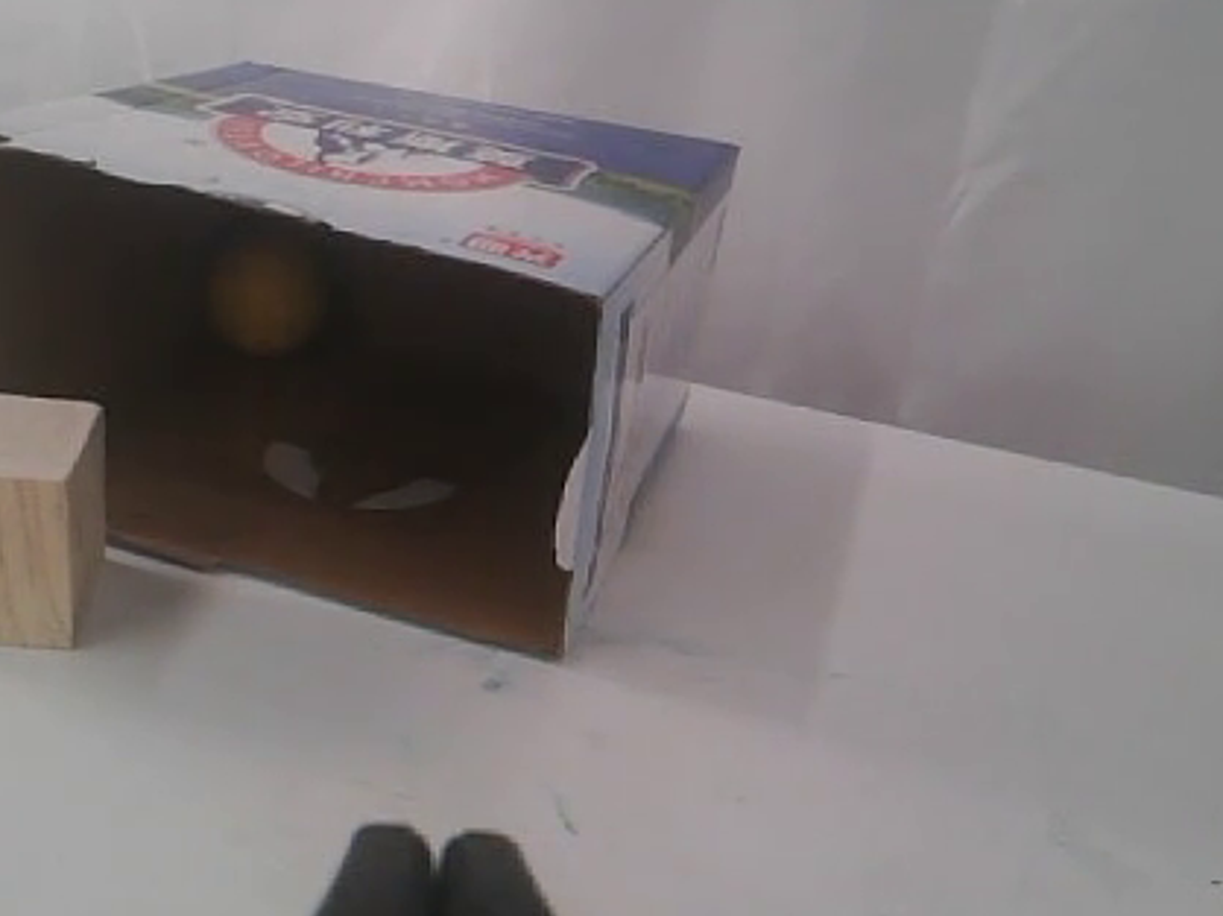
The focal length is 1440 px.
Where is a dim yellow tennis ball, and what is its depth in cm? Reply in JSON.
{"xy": [253, 288], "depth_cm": 64.7}
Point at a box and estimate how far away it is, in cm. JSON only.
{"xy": [434, 463], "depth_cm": 60.1}
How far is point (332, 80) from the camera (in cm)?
65.2
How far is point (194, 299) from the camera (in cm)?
63.1
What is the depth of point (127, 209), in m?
0.53
